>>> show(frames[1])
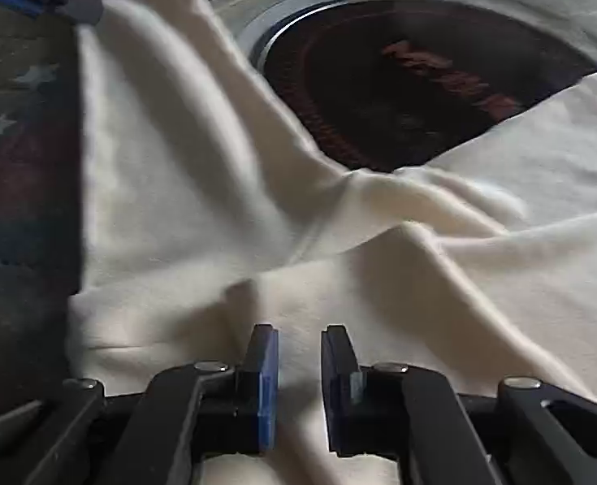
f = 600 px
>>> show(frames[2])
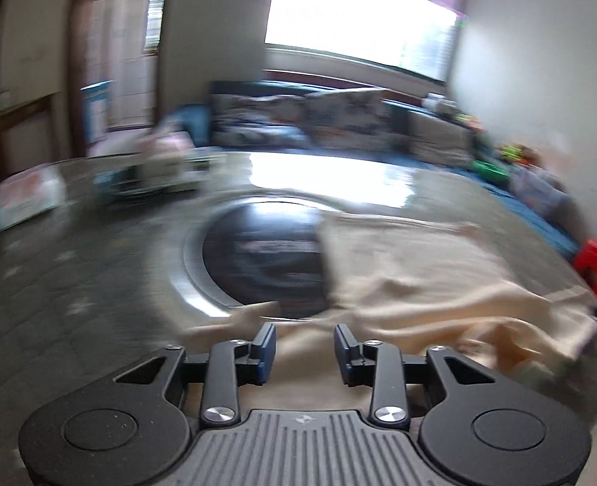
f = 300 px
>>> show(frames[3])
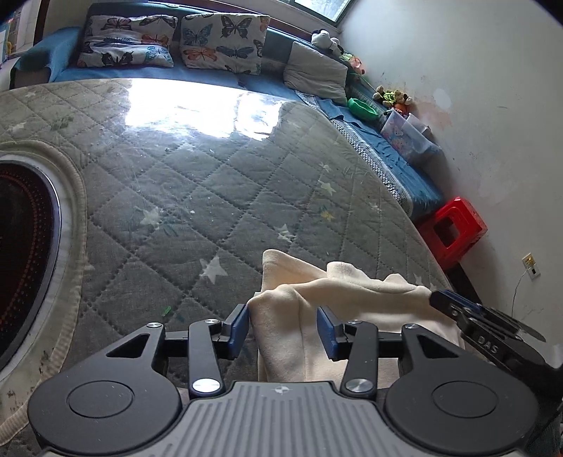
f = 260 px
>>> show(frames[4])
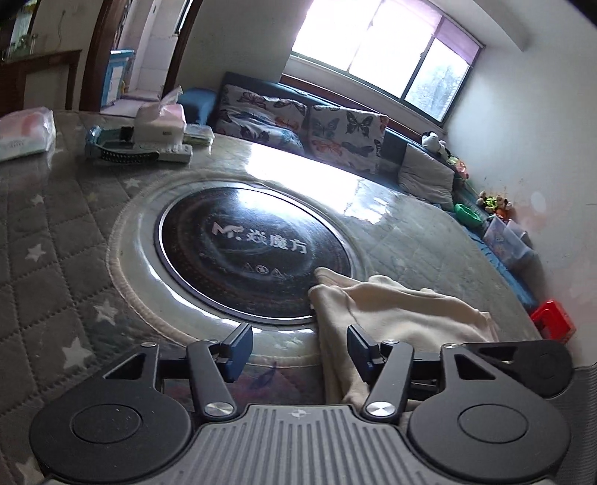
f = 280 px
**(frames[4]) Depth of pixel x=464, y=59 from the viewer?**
225.9 cm.

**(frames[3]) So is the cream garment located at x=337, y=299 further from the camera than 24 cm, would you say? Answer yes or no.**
No.

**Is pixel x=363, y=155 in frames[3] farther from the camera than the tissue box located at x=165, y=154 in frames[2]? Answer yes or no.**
Yes.

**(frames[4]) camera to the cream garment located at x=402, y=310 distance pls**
27.9 cm.

